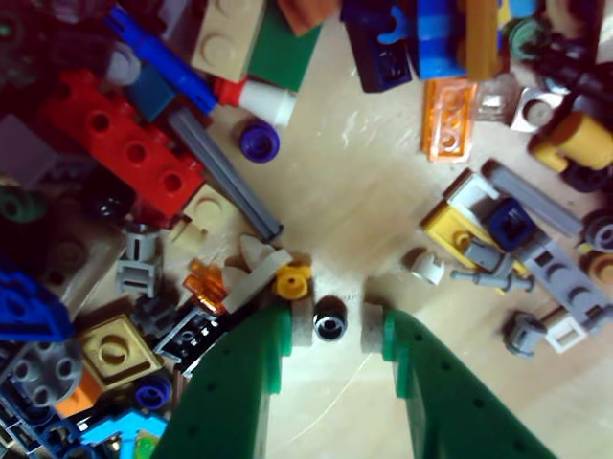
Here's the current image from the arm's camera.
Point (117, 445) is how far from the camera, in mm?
155
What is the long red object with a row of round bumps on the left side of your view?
It's a red toy building brick with studs.
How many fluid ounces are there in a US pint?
There are 16 US fluid ounces in a US pint.
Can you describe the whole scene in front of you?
Lots of small plastic building pieces in red, blue, yellow, grey, black and other colours lie scattered on a light surface. They are piled most thickly on the left, with more along the top and right, while the lower right is mostly clear. My two gripper fingers come in from the bottom, near a small dark round piece.
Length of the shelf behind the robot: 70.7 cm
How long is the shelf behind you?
70.7 cm
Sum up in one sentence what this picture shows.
My gripper's two fingers are reaching down among a scattering of small, colourful building-toy pieces on a pale surface.
